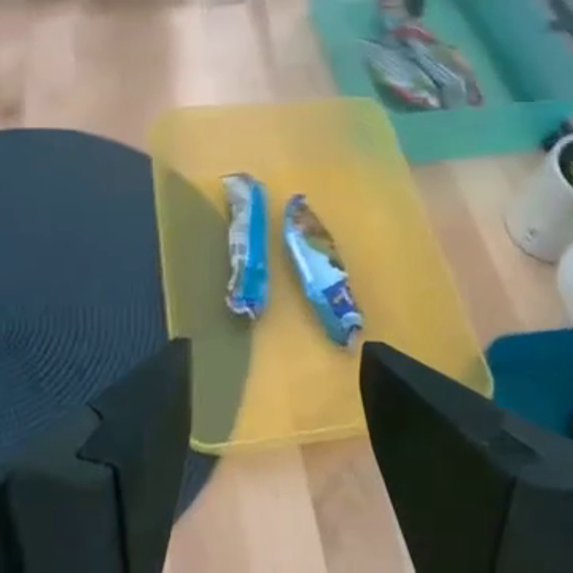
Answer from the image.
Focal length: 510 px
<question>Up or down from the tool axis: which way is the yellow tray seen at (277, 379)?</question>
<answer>down</answer>
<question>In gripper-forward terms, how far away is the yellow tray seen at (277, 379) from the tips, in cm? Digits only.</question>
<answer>22</answer>
